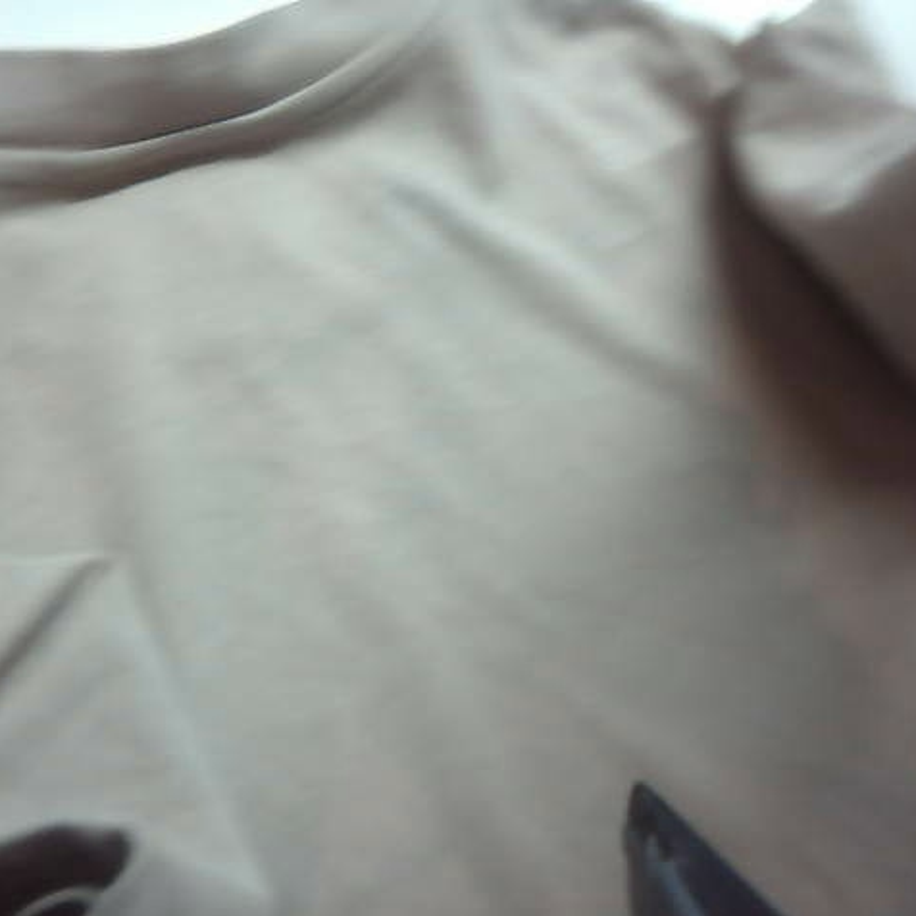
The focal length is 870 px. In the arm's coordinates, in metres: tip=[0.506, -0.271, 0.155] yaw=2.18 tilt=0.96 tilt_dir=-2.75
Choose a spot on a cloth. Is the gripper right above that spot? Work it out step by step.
Cloth: pixel (326, 441)
Spot straight below the gripper: (176, 830)
Offset right in the image ≈ 0.025 m
Offset up in the image ≈ 0.088 m
Image right, in the arm's axes = (cos(yaw), sin(yaw)) = (cos(2.18), sin(2.18)) = (-0.572, 0.820)
Image up, in the arm's axes = (-sin(yaw), cos(yaw)) = (-0.820, -0.572)
Move = offset right × image right + offset up × image up = 0.025 × (-0.572, 0.820) + 0.088 × (-0.820, -0.572) = (-0.086, -0.030) m
Target = tip + move = (0.506, -0.271) + (-0.086, -0.030) = (0.420, -0.301) m
Length of the move = √((-0.086)² + (-0.030)²) = 0.091 m
Lined up (within 0.02 m)? 0.091 ≥ 0.02, so no
